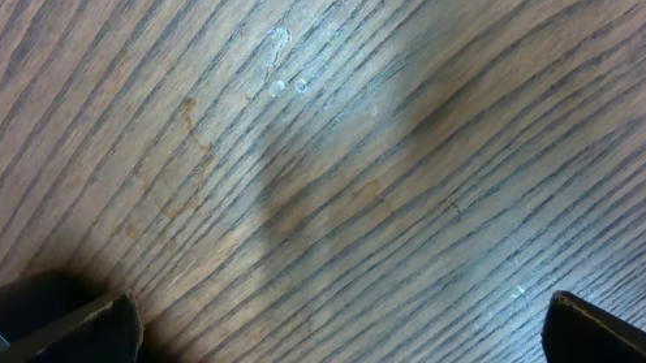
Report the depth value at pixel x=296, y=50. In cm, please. 15 cm
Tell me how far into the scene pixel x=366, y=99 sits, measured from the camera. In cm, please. 15 cm
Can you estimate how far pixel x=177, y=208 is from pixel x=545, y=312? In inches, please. 6 in
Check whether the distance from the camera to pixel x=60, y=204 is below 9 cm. no
